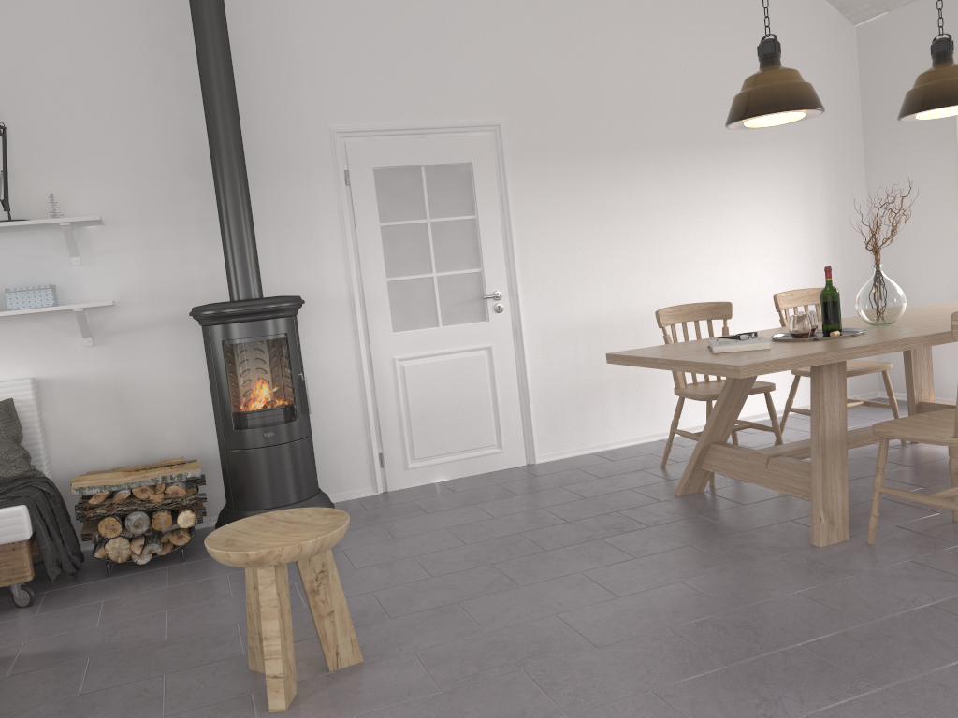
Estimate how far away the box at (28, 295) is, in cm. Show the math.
Opposite edges: (6, 299), (56, 295)
Physical span ≈ 24.4 cm
Span in the image = √((56 − 6)² + (299 − 295)²) = 50 px
Focal length ≈ 830 px
Depth = focal length × physical span / span in the image = 830 × 24.4 / 50 = 405.0 cm
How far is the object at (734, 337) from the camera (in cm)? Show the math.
Opposite edges: (716, 341), (757, 334)
Physical span ≈ 18.0 cm
Span in the image = √((757 − 716)² + (341 − 334)²) = 42 px
Depth = focal length × physical span / span in the image = 830 × 18.0 / 42 = 355.7 cm
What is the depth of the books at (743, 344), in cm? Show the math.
Opposite edges: (708, 346), (771, 341)
Physical span ≈ 27.2 cm
Span in the image = √((771 − 708)² + (346 − 341)²) = 63 px
Depth = focal length × physical span / span in the image = 830 × 27.2 / 63 = 358.3 cm
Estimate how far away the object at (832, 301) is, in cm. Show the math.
Opposite edges: (827, 266), (832, 335)
Physical span ≈ 31.1 cm
Span in the image = √((832 − 827)² + (335 − 266)²) = 69 px
Depth = focal length × physical span / span in the image = 830 × 31.1 / 69 = 374.1 cm
